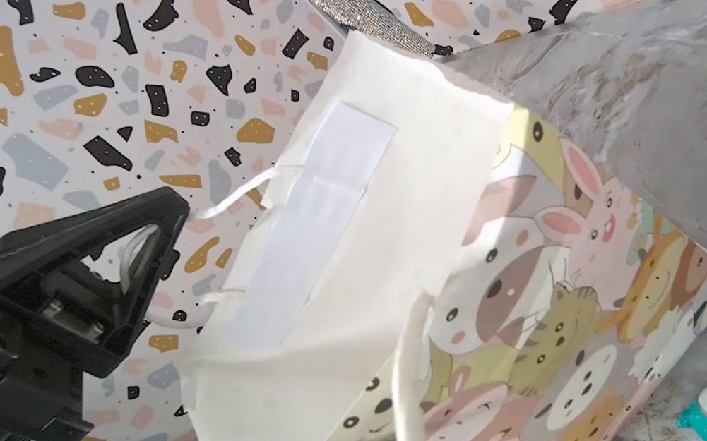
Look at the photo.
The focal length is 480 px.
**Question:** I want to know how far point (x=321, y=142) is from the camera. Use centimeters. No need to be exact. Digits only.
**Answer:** 29

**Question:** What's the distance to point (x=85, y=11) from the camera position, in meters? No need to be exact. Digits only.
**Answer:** 0.72

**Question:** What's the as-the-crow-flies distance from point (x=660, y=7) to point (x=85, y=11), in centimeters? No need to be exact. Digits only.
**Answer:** 73

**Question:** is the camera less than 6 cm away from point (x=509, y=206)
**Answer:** No.

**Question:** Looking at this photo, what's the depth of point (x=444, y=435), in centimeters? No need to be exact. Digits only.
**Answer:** 17

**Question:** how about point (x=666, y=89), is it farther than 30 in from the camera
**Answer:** No.

